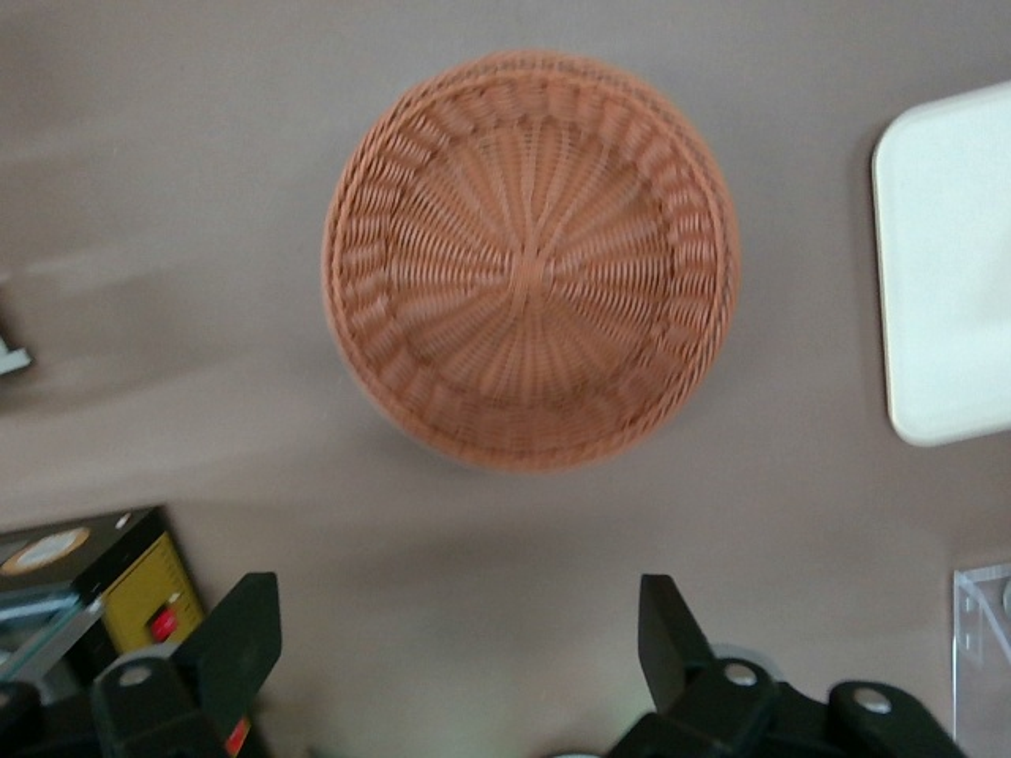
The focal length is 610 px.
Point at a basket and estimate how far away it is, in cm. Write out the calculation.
Position in the image: (528, 261)
Endpoints: (530, 52), (530, 469)
Span in the image = 469 - 52 = 417 px
Physical span ~ 29.1 cm
Distance = focal length * physical span / span in the image = 610 * 29.1 / 417 = 42.6 cm
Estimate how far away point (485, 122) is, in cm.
43.2
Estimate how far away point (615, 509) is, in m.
0.548
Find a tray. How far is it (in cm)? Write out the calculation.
Position in the image: (948, 269)
Endpoints: (941, 100), (941, 444)
Span in the image = 444 - 100 = 344 px
Physical span ~ 27.3 cm
Distance = focal length * physical span / span in the image = 610 * 27.3 / 344 = 48.4 cm
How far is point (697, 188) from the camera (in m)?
0.411
